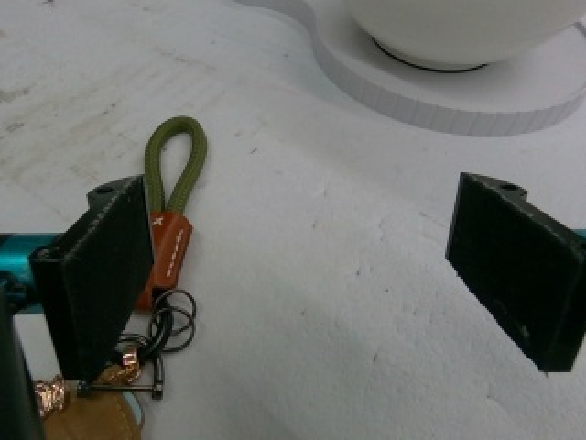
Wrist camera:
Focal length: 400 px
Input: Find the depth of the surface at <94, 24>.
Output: 26.2 cm
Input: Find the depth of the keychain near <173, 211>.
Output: 15.8 cm
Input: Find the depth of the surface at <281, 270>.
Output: 15.1 cm
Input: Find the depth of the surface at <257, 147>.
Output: 19.3 cm
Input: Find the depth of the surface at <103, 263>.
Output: 8.1 cm
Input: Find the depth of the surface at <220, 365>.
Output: 12.8 cm
